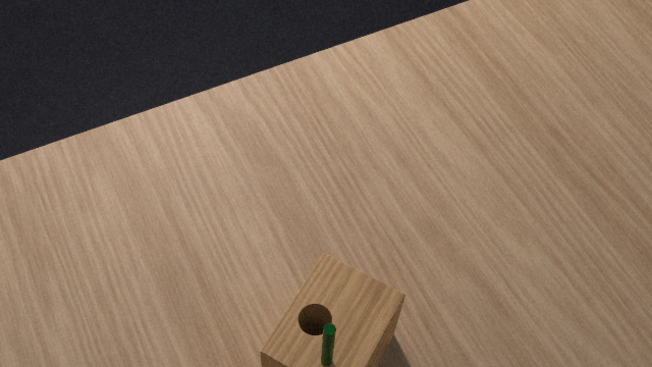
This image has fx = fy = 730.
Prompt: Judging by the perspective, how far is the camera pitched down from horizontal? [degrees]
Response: about 56 deg

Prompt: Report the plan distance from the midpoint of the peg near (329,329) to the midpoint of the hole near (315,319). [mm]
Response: about 24 mm

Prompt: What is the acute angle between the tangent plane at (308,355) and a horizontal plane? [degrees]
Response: about 0 deg

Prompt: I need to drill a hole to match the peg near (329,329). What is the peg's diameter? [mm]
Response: about 6 mm

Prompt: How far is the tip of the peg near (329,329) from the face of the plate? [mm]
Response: about 44 mm

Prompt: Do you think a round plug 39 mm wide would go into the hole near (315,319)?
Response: no

